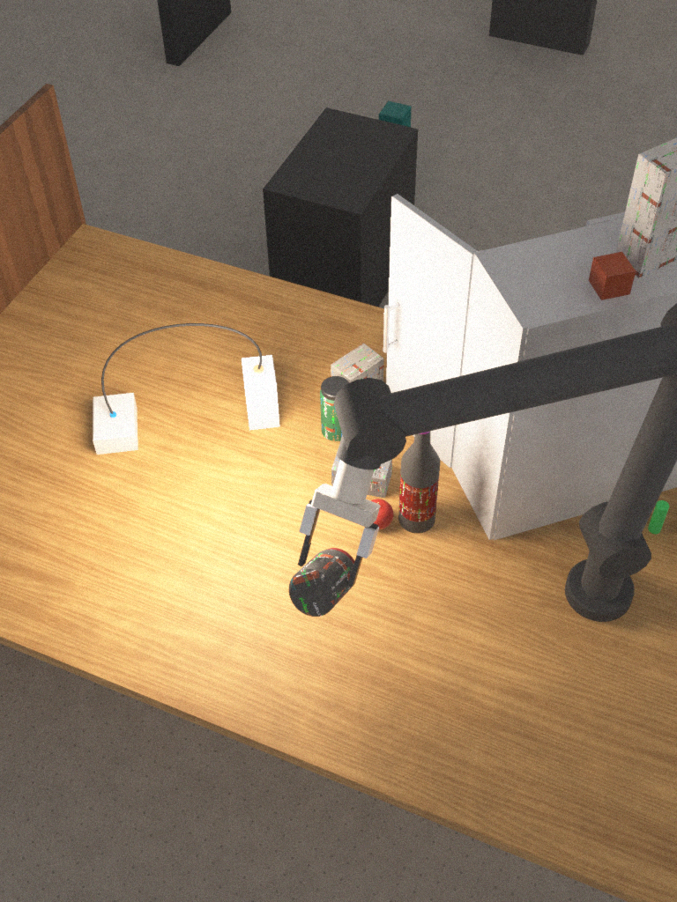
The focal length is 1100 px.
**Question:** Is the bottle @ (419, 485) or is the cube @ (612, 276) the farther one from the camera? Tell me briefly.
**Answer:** The bottle is more distant.

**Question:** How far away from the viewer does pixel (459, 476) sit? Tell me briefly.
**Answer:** Roughly 2.32 meters from the viewpoint.

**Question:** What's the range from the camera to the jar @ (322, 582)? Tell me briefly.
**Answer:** Looks like 1.83 meters.

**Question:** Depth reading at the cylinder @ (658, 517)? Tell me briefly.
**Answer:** 2.20 meters.

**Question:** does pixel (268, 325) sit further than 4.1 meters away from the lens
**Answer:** no

